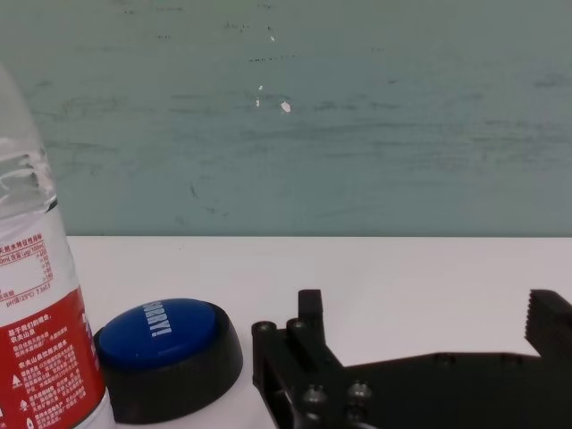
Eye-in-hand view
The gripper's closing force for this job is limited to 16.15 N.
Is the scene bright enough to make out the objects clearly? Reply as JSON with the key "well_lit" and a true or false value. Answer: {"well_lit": true}
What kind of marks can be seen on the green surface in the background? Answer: The green surface has dark scuffs and streaks, along with a few small white chips or spots.
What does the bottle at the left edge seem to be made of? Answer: The bottle seems to be made of clear plastic.
Which sits in front relative to the camera, the spot at (368,337) or the button located at (165,353)? Answer: button located at (165,353)
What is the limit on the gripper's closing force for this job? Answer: The closing force is limited to 16.15 N.
